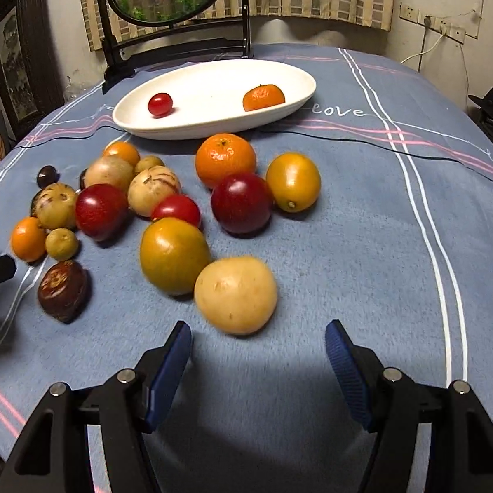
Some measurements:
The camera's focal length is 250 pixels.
Suppose the picture is drawn on a screen starting at its bottom row. Which shows up first, the red tomato at <161, 104> or the yellow-tan round fruit at <234, 289>?
Answer: the yellow-tan round fruit
Advising a photographer using on-camera flash on two matching objects: which risks being overexposed, the red tomato at <161, 104> or the yellow-tan round fruit at <234, 289>?
Answer: the yellow-tan round fruit
If crop_x is updated from the yellow-tan round fruit at <234, 289>'s center x to the dark small fruit at <62, 287>'s center x, does the crop move toward the left or right?
Answer: left
Imagine looking back at the camera from the far side of the scene. Would the yellow-tan round fruit at <234, 289> be on your right or left compared to the dark small fruit at <62, 287>?
Answer: left
